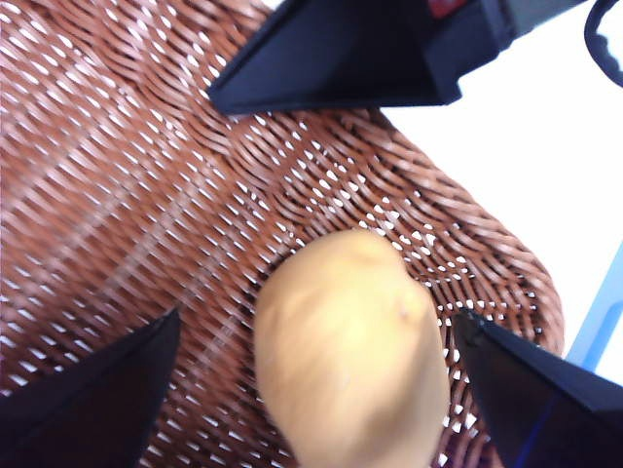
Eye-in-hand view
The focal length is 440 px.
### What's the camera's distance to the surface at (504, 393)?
9.6 cm, roughly.

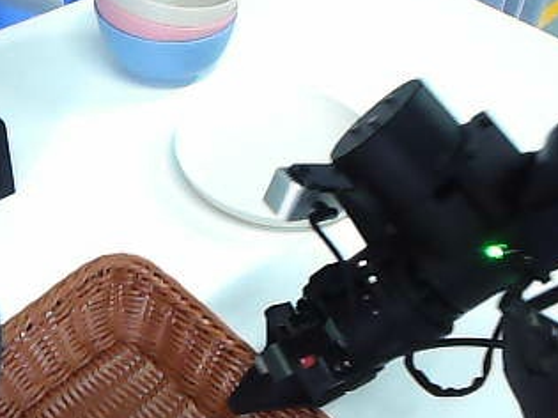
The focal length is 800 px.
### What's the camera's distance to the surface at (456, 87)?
90.6 cm, roughly.

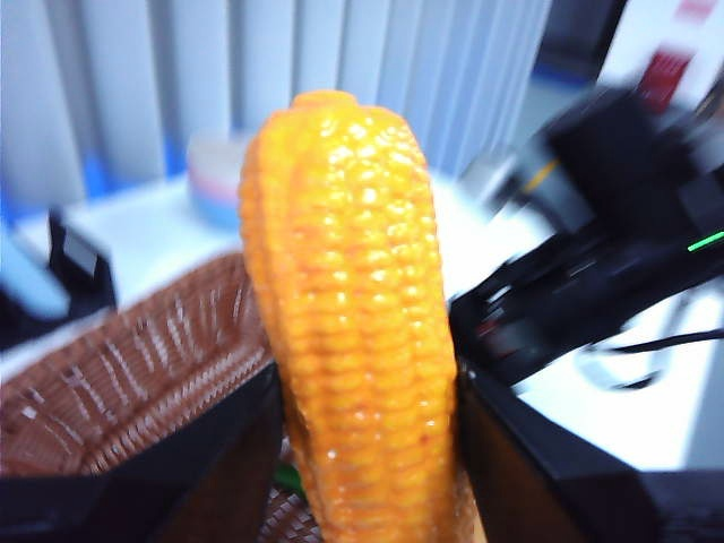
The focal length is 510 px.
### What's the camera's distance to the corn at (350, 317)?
10.9 cm, roughly.

